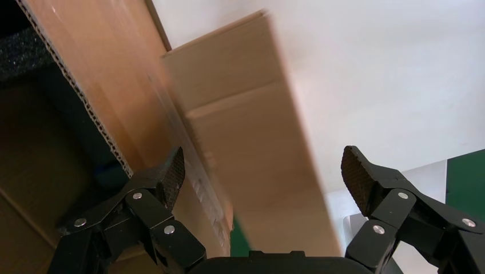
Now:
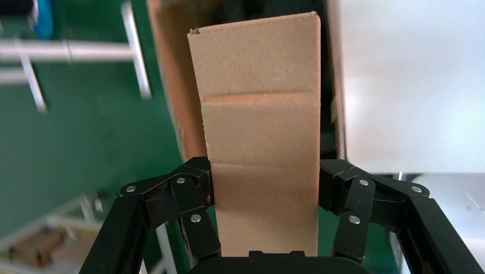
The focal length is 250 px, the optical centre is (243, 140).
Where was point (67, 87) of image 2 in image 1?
out of view
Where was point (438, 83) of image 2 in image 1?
[311, 94]
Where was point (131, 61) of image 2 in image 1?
out of view
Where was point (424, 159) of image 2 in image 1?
[320, 179]
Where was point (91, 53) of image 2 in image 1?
out of view
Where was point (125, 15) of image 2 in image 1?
out of view
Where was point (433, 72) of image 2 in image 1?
[302, 82]
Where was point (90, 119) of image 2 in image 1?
out of view
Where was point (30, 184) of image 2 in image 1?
out of view
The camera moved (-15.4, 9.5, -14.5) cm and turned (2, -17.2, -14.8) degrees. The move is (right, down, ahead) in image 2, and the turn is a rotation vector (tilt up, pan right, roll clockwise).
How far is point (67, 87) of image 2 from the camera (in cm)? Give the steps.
Same point in image 1: out of view, so can't triangulate
Estimated depth ≈ 164.1 cm
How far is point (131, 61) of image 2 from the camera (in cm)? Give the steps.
Same point in image 1: out of view, so can't triangulate
Estimated depth ≈ 140.3 cm
